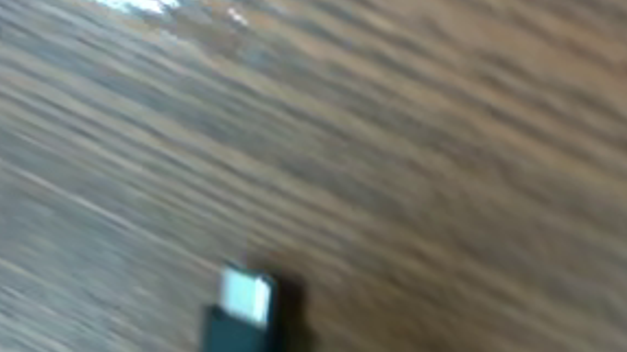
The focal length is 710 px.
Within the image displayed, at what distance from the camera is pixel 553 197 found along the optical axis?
8.9 cm

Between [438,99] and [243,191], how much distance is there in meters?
0.029

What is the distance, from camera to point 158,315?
0.105 metres

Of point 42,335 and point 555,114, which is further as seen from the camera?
point 42,335

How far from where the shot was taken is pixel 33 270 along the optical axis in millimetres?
108

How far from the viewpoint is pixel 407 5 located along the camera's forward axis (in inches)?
3.51

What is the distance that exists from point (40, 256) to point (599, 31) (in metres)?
0.084

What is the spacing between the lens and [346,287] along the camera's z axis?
0.320 ft

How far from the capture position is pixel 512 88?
0.088m

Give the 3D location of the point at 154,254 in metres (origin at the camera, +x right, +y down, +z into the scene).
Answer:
(-0.023, 0.011, 0.103)

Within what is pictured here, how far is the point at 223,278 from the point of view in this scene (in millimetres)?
101

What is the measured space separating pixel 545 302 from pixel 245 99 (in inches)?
1.89

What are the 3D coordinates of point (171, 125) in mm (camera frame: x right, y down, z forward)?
(-19, -7, 99)

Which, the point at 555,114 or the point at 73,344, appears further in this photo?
the point at 73,344

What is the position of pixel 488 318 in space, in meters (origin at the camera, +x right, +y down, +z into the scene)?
(0.023, 0.019, 0.094)

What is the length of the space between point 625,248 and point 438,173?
0.084 ft

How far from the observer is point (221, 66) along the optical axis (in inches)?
3.79

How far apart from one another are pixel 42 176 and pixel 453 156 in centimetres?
5.9

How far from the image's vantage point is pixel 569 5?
8.5 centimetres
